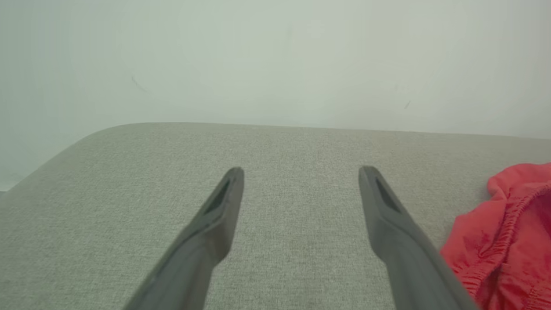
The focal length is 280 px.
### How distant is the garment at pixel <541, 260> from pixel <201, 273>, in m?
A straight line from pixel <201, 273> to the garment at pixel <541, 260> would be 0.237 meters long.

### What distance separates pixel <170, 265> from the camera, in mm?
Measured from the camera, pixel <170, 265> is 70 millimeters away.

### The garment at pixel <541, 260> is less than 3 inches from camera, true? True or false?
false

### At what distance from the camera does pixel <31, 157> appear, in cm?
Pixel <31, 157> sits 71.9 centimeters from the camera.

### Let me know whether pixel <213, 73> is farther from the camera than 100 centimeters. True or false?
false

